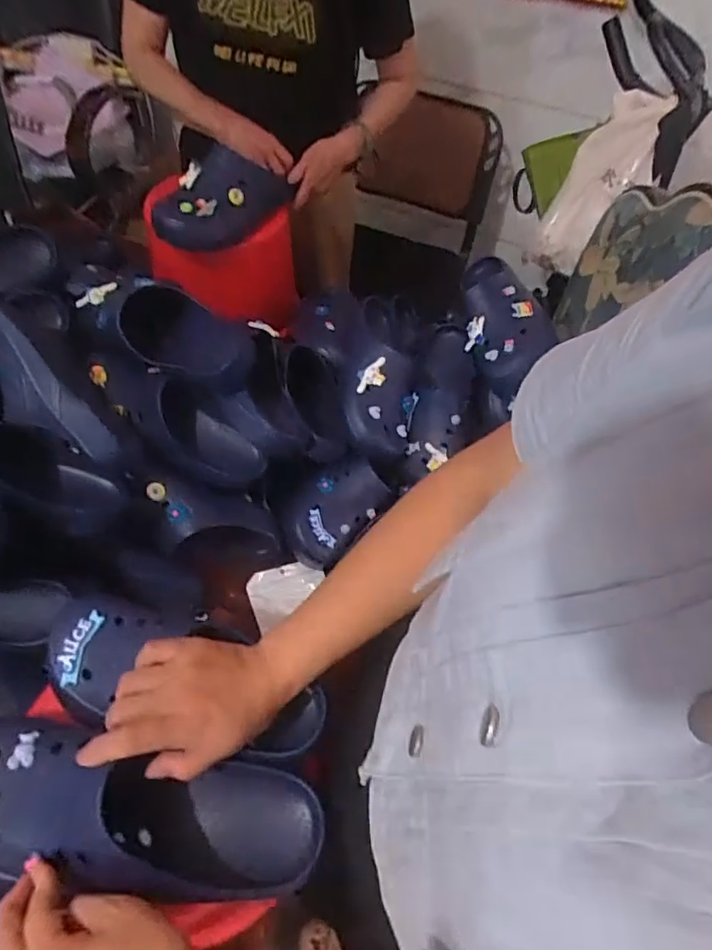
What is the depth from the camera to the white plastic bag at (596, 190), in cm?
114.3
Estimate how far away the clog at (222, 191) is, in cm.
93.6
